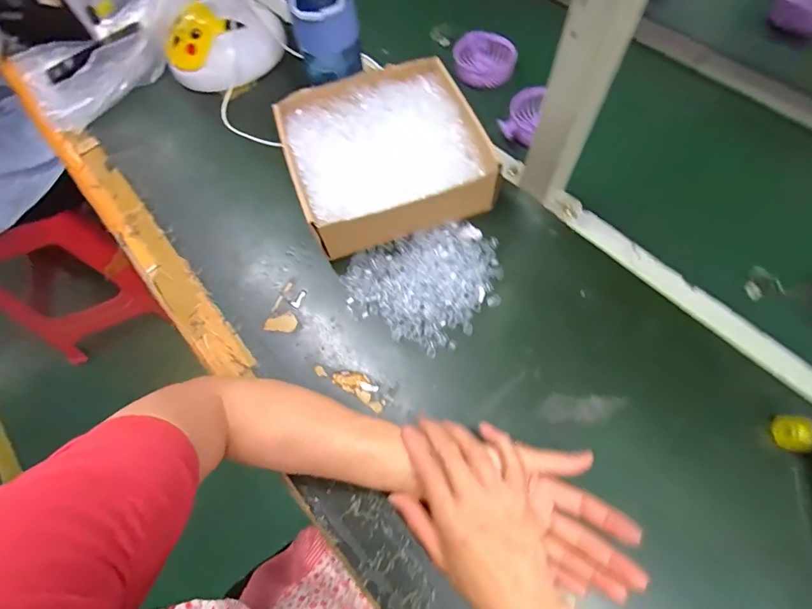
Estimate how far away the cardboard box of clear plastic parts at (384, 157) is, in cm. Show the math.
Edge pixels: (293, 185), (481, 125)
Physical span ≈ 23.6 cm
Apparent span = √((481 − 293)² + (185 − 125)²) = 197 px
Focal length ≈ 410 px
Depth = focal length × physical span / apparent span = 410 × 23.6 / 197 = 49.1 cm
